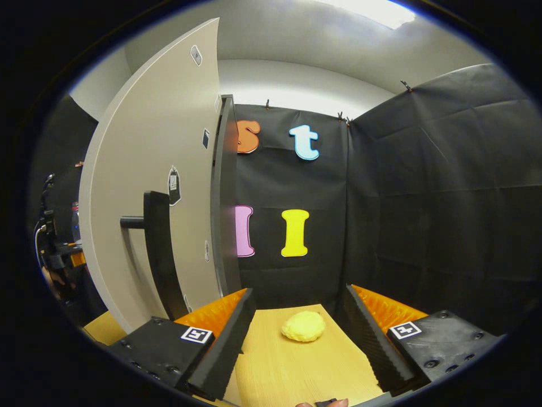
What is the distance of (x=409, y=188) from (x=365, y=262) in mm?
336

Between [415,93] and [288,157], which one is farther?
[288,157]

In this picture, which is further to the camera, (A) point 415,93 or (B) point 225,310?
(A) point 415,93

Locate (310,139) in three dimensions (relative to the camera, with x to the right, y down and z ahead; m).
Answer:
(0.171, -0.329, 0.759)

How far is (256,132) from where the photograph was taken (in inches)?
28.22

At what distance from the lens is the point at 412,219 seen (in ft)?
1.29

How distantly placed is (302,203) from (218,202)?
495 millimetres

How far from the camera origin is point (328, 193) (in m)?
0.73

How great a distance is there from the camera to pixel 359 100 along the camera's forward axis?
934 mm

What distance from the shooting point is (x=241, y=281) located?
65.3 cm

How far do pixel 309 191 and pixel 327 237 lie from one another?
227mm

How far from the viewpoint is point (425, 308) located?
0.885 feet

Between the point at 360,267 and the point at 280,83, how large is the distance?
117.8 centimetres

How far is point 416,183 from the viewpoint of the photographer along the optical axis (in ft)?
1.26

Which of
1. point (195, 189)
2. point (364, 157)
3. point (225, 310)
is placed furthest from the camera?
point (364, 157)

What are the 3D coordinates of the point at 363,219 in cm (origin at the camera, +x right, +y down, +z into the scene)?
(34.1, 6.7, 60.7)

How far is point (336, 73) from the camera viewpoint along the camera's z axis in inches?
38.68
